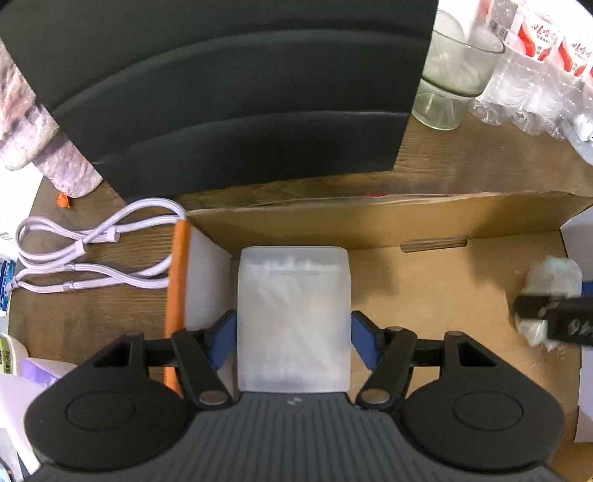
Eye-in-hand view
1. Tell me how far it is between the surface at [475, 105] and the surface at [170, 204]. In cm, please.
Approx. 33.2 centimetres
2. Estimate how far from the lens the surface at [470, 312] is. In cm, please.
Approx. 17.0 centimetres
3. I want to know how far the surface at [170, 204] is from the camera. In cm, please.
Approx. 20.7 centimetres
